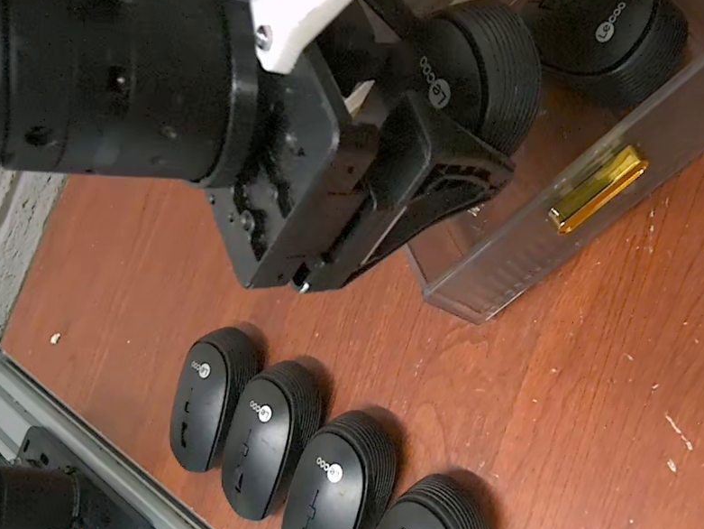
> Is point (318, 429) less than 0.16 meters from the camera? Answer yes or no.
no
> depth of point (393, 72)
approximately 19.5 centimeters
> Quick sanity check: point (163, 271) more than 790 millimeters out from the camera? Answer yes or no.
no
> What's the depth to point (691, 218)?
approximately 28.4 centimeters
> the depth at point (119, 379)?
approximately 54.9 centimeters
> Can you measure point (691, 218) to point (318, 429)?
approximately 25.0 centimeters
